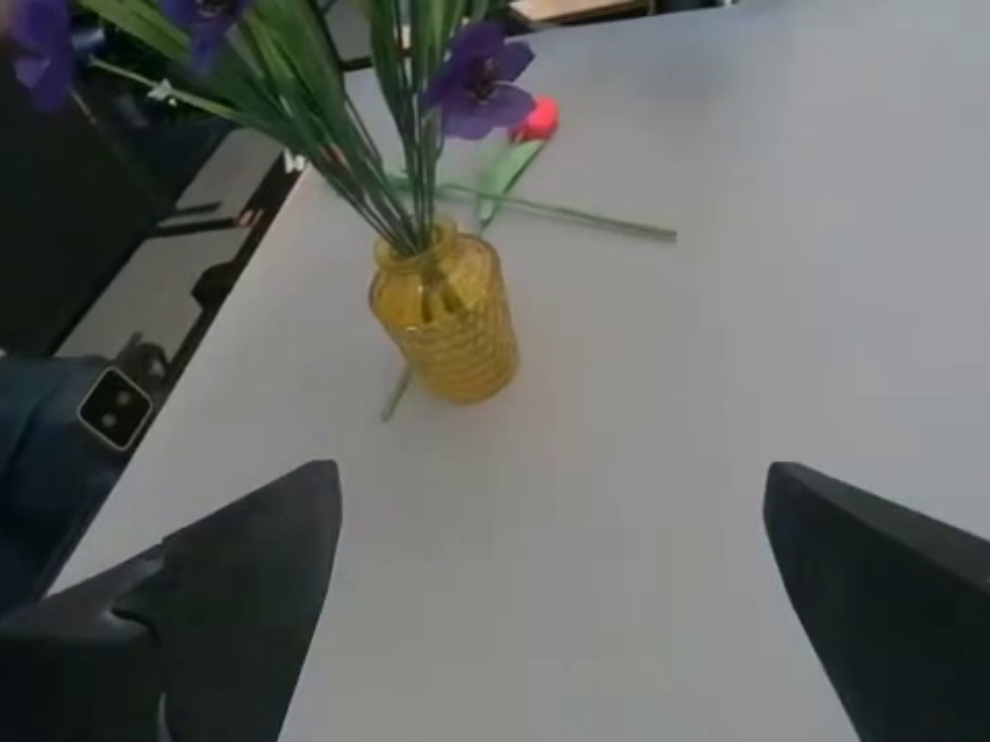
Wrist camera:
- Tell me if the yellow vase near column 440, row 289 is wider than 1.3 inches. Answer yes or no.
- yes
